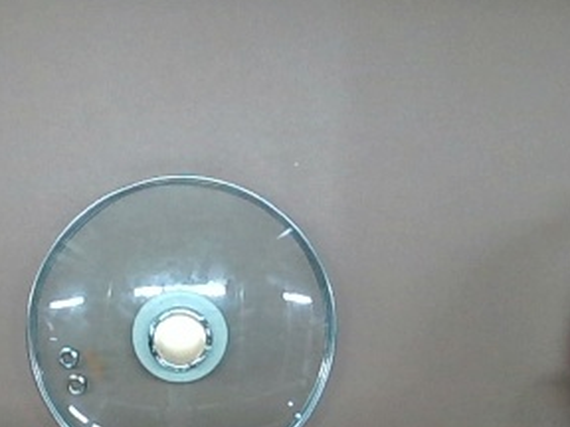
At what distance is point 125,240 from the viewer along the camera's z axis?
1.945 feet

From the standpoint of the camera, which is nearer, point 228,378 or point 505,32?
point 228,378

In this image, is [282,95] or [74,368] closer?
[74,368]

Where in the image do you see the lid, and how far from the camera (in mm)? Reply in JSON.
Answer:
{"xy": [179, 329], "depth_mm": 567}

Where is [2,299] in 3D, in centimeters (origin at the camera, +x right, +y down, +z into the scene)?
(-22.1, 6.6, 57.4)

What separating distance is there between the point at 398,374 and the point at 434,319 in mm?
52

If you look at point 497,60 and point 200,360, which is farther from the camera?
point 497,60

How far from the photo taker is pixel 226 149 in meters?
0.610

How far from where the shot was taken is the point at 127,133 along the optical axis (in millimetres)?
600

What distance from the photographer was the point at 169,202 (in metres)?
0.600

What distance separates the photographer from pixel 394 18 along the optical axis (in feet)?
2.093

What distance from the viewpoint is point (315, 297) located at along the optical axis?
61.0cm

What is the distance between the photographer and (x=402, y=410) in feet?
2.011

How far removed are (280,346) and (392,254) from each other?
0.114 m

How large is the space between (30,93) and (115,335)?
200 millimetres

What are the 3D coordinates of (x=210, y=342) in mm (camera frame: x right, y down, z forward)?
(-57, 99, 579)

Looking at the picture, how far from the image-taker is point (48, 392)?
1.879 ft

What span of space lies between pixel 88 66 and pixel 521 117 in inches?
13.37
